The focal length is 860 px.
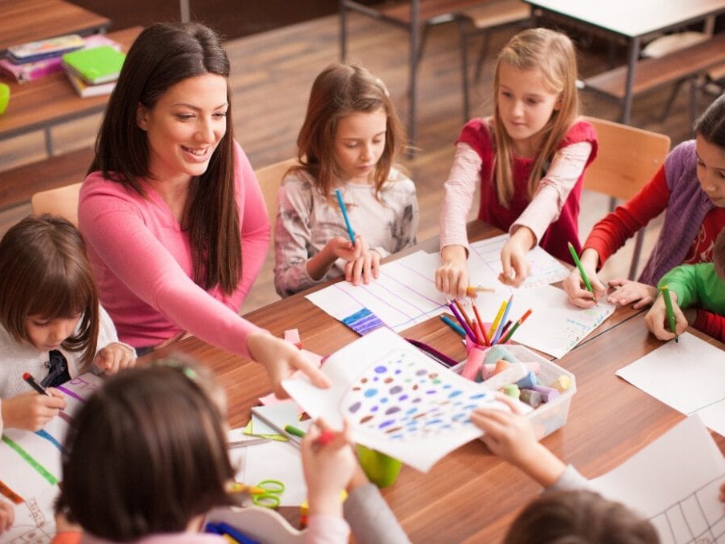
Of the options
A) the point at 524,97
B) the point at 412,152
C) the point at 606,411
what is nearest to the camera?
the point at 606,411

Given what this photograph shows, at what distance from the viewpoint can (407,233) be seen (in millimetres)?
2116

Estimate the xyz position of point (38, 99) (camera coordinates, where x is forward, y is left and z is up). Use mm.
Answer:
(2803, 1056, 561)

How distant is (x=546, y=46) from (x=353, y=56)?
2.90 m

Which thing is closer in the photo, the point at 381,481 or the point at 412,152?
the point at 381,481

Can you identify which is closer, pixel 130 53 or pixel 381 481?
pixel 381 481

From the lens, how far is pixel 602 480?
1.23 metres

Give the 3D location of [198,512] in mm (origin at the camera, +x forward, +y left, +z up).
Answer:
(907, 174, -254)

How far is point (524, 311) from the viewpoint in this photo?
5.32 ft

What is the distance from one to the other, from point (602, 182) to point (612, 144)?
0.39 feet

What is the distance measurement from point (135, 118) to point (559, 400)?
0.90 m

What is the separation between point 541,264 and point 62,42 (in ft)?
6.62

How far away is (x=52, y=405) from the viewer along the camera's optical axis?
4.31ft

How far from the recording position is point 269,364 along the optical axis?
1257 millimetres

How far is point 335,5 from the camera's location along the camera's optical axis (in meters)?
5.14

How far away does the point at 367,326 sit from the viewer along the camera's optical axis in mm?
1578

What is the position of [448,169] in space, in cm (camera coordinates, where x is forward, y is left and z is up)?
(373, -37, 45)

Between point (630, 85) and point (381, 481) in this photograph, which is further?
point (630, 85)

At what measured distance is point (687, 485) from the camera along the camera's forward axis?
120 cm

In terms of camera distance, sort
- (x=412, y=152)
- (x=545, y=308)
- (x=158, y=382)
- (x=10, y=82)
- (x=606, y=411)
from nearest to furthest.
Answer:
(x=158, y=382) → (x=606, y=411) → (x=545, y=308) → (x=10, y=82) → (x=412, y=152)

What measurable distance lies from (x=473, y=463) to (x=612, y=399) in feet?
0.96

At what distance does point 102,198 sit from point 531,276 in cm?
85

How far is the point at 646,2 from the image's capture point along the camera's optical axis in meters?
3.36
